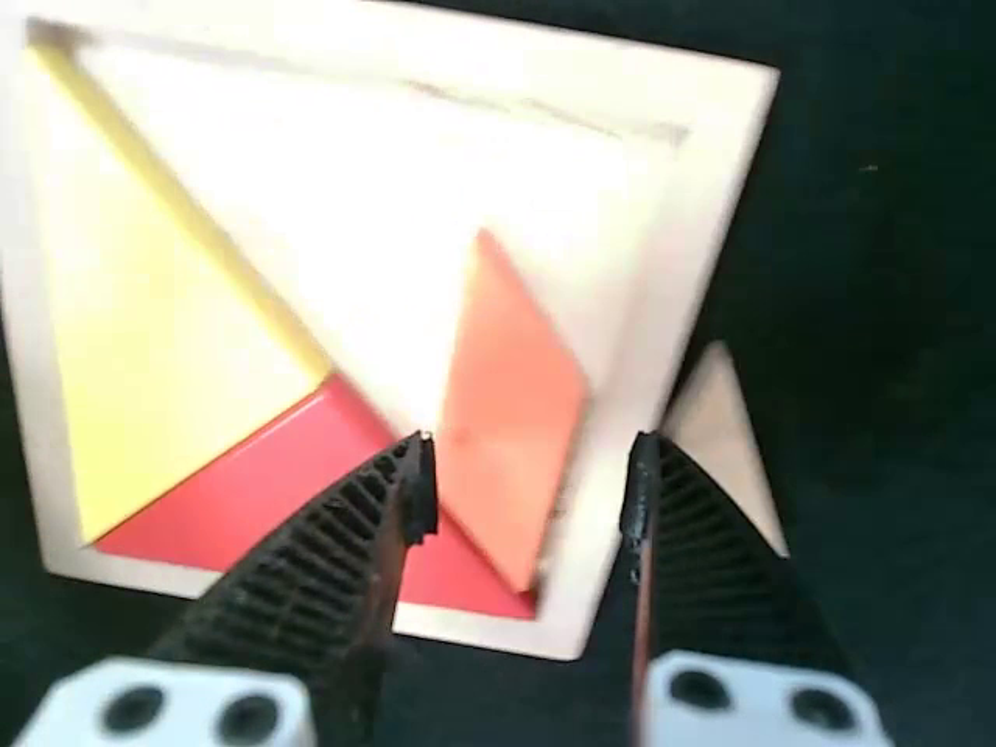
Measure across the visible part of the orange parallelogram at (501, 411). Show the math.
Physical size ≈ 2.7 cm
Endpoints: (444, 400), (578, 427)
Size in the image = √((578 - 444)² + (427 - 400)²) = 137 px
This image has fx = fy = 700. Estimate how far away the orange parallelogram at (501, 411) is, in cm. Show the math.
Distance from the camera = focal length × physical size / size in the image = 700 × 2.7 / 137 = 13.8 cm
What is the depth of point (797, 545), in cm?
15.1
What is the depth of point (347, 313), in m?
0.130
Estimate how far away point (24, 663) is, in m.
0.174
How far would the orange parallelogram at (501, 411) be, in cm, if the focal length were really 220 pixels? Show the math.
Distance from the camera = focal length × physical size / size in the image = 220 × 2.7 / 137 = 4.3 cm
